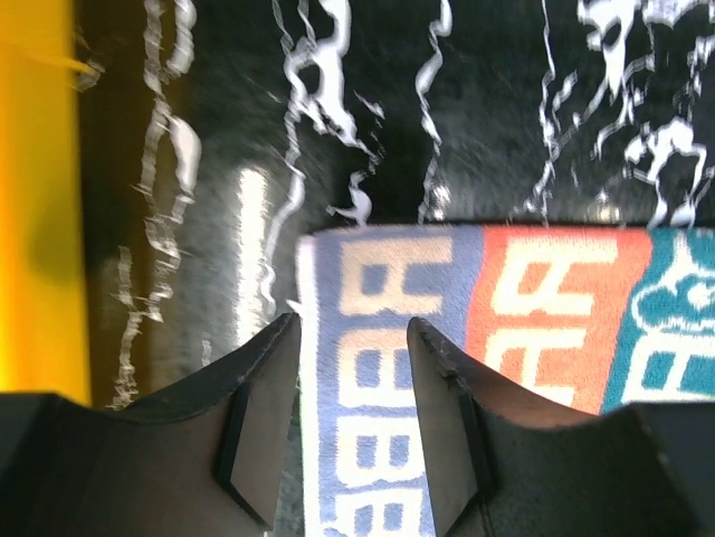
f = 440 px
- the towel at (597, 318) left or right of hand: right
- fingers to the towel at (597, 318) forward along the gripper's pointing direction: 18 mm
